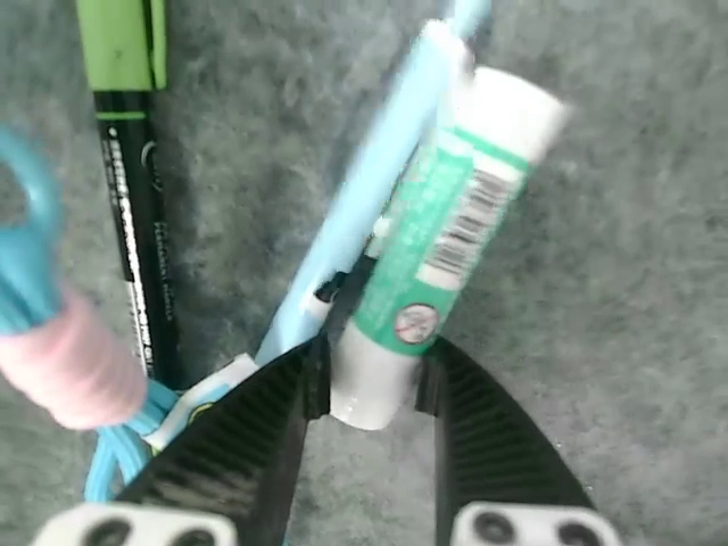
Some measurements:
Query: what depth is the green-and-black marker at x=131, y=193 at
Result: 4.5 inches
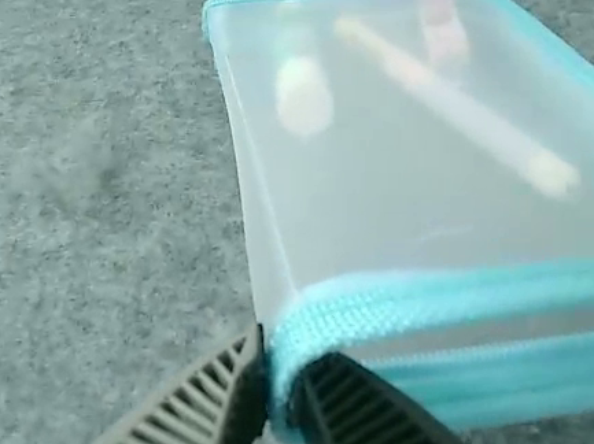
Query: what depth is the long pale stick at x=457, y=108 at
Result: 8.7 inches
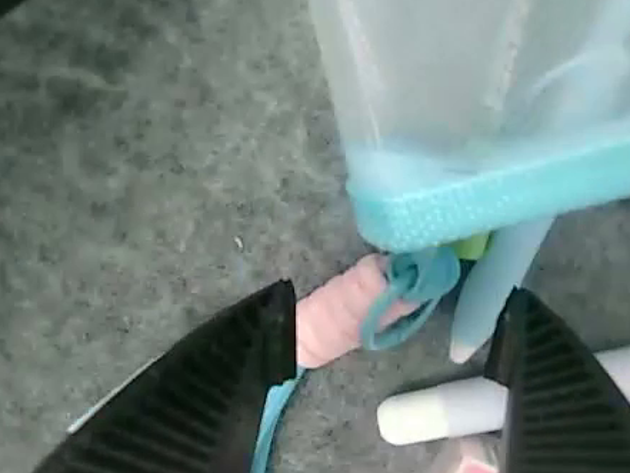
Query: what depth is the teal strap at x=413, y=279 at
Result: 5.2 inches
